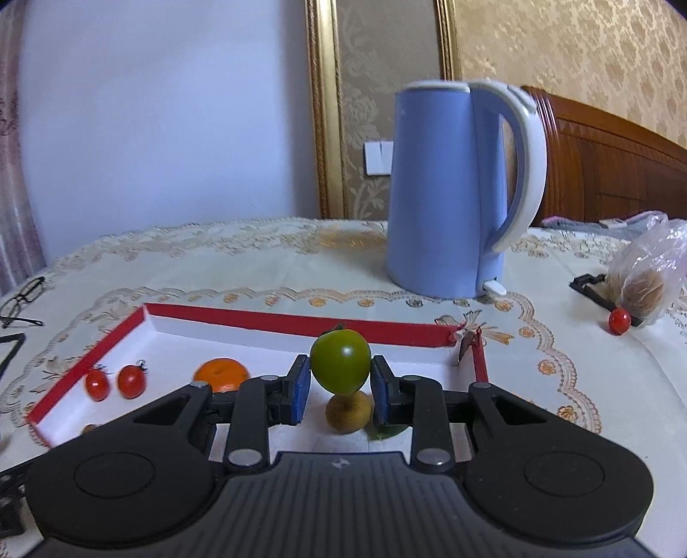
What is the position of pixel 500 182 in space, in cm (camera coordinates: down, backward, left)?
(-10.5, -28.4, -16.2)

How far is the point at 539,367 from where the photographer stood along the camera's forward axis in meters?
0.23

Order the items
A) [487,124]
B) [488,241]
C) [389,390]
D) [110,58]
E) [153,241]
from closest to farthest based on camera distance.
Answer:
[389,390] → [487,124] → [488,241] → [153,241] → [110,58]

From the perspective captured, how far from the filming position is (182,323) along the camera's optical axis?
0.956 feet

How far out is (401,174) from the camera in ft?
1.08

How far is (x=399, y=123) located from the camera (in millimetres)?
313

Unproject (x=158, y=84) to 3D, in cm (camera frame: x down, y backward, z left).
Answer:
(-63.4, -73.7, 56.9)

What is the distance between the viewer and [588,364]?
218 mm

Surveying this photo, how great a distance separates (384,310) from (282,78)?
79.6 cm

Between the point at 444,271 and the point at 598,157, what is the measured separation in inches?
38.15

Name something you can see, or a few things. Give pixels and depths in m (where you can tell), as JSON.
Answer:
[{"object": "red cherry tomato", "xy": [619, 321]}, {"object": "plastic bag", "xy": [649, 275]}, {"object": "blue kettle", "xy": [462, 189], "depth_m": 0.291}, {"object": "red tray", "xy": [275, 318], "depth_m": 0.266}, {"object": "green tomato", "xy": [340, 362], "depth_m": 0.135}]

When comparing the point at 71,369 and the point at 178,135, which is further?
the point at 178,135

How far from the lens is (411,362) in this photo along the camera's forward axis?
0.809 ft

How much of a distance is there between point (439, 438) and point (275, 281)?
1.173 feet

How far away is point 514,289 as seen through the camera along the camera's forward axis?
1.133 ft

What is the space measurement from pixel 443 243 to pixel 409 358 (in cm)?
13.4

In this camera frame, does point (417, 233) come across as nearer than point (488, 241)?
No

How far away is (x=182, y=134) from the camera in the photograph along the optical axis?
0.82m
